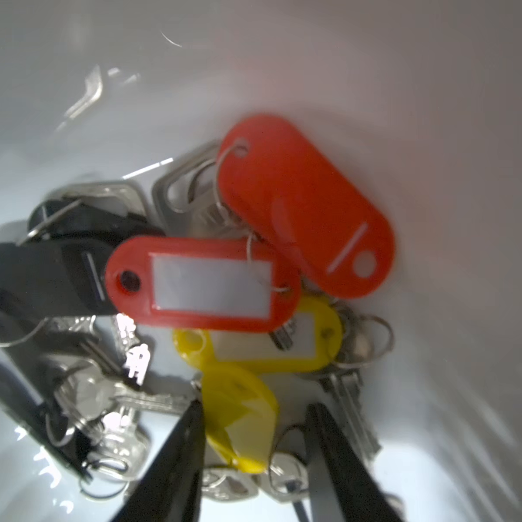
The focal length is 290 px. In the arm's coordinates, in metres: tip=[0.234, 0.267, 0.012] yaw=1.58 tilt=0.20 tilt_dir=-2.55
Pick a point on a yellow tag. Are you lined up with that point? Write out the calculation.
Yellow tag: at (239, 416)
Going straight down, the gripper lands at: (245, 422)
Error right in the picture ≈ -0.001 m
Error up in the picture ≈ 0.010 m
Picture right, in the arm's axes = (cos(yaw), sin(yaw)) = (cos(1.58), sin(1.58)) = (-0.009, 1.000)
Picture up, in the arm's axes = (-sin(yaw), cos(yaw)) = (-1.000, -0.009)
Move = error right × picture right + error up × picture up = -0.001 × (-0.009, 1.000) + 0.010 × (-1.000, -0.009) = (-0.010, -0.001) m
New position = tip + move = (0.234, 0.267) + (-0.010, -0.001) = (0.224, 0.266) m
Distance to move = √((-0.010)² + (-0.001)²) = 0.010 m
Lined up (within 0.02 m)? 0.010 < 0.02, so yes
